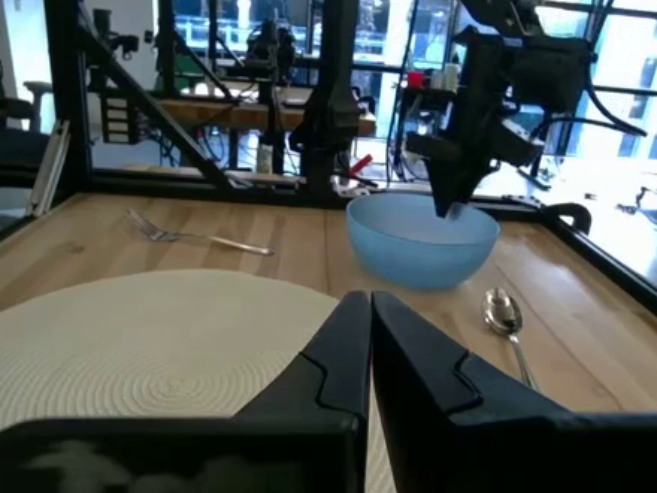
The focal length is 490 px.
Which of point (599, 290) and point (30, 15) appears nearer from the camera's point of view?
point (599, 290)

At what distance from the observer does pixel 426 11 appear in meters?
4.057

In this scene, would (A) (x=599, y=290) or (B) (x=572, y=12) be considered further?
(B) (x=572, y=12)

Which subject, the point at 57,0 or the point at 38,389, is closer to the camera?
the point at 38,389

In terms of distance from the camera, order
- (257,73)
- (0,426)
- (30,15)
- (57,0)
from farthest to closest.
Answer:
(30,15)
(257,73)
(57,0)
(0,426)

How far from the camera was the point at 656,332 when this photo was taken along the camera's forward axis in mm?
480

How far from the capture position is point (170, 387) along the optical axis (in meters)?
0.350

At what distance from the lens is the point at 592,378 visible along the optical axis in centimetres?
40.0

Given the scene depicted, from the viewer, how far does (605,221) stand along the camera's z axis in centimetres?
360.9

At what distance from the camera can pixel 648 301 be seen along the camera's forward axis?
52.8cm

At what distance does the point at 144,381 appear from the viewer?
354 millimetres

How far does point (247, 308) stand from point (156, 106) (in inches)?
15.28

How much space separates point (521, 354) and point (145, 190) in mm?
580

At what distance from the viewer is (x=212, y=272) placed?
0.520 m

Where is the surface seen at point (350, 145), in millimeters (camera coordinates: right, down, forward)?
(33, -154, 739)

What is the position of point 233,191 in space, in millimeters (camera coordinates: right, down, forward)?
(-145, -83, 743)

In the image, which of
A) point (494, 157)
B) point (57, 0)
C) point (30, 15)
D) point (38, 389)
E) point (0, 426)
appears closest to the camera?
point (0, 426)

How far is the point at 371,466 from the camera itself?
297 mm

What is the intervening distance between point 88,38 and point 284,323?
50.1cm

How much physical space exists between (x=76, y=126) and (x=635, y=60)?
15.764 ft

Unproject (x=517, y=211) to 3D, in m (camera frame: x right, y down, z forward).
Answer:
(0.301, -0.056, 0.770)

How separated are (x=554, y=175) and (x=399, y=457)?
491.3 centimetres

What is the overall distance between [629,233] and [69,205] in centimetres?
367.7
